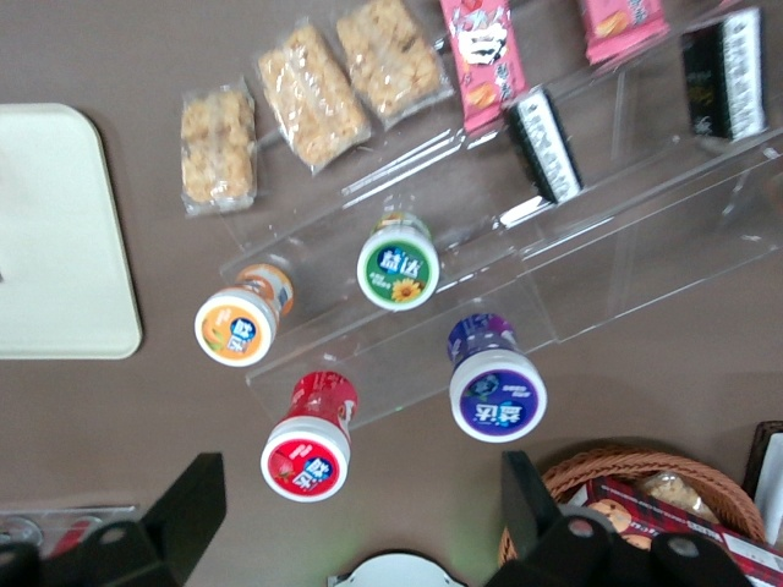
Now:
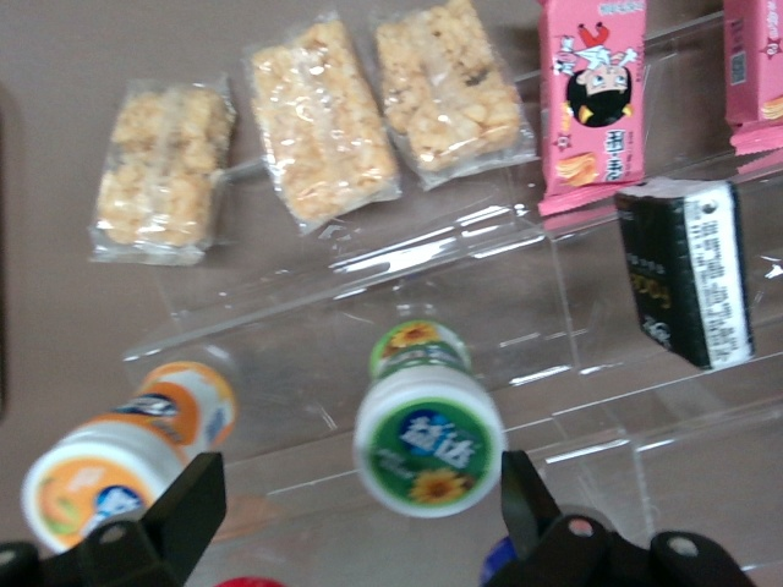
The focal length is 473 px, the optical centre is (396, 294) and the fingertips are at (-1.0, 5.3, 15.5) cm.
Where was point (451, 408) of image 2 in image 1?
[402, 244]
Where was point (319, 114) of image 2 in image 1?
[309, 91]
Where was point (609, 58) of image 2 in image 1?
[486, 15]
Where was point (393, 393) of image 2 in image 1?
[372, 241]
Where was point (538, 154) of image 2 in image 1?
[456, 90]
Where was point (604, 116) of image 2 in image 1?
[491, 56]
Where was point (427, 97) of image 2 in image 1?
[376, 65]
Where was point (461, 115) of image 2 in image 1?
[400, 74]
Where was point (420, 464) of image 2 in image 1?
[393, 278]
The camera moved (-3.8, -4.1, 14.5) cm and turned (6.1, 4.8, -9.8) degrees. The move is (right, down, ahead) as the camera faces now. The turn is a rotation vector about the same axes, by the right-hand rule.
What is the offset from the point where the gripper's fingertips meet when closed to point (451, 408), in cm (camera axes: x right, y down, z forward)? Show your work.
In image 1: (402, 244)
Lens distortion: small
Corrected for the turn = (402, 244) rotated by (-6.1, -4.8, 9.8) degrees = (367, 293)
Disparity in y = 293 − 408 = -115 px
Pixels from centre = 293 − 294 = -1 px
Depth = (focal length × move down − pixels from centre × move ahead) ÷ disparity = (473 × (-4.1) − (-1) × 14.5) ÷ (-115) = (-1939.3 − (-14.5)) ÷ (-115) = -1924.8 ÷ (-115) = 16.7 cm
Right of the camera = (x − centre x) × depth ÷ focal length = (451 − 396) × 16.7 ÷ 473 = 1.9 cm
Down from the camera = (y − centre y) × depth ÷ focal length = (408 − 294) × 16.7 ÷ 473 = 4.0 cm
Offset = (right, down, depth) − fingertips = (1.9, 4.0, 16.7) − (-1.0, 5.3, 15.5) = (2.9, -1.3, 1.2) cm
Between the fingers? maybe
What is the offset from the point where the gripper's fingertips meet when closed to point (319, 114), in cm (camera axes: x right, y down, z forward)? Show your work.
In image 1: (309, 91)
Lens distortion: small, but the point shifts too little to triangulate reliably
Depth ≈ 27.0 cm
Right of the camera = (x − centre x) × depth ÷ focal length = (319 − 396) × 27.0 ÷ 473 = -4.4 cm
Down from the camera = (y − centre y) × depth ÷ focal length = (114 − 294) × 27.0 ÷ 473 = -10.3 cm
Offset = (right, down, depth) − fingertips = (-4.4, -10.3, 27.0) − (-1.0, 5.3, 15.5) = (-3.4, -15.6, 11.5) cm
Between the fingers? no
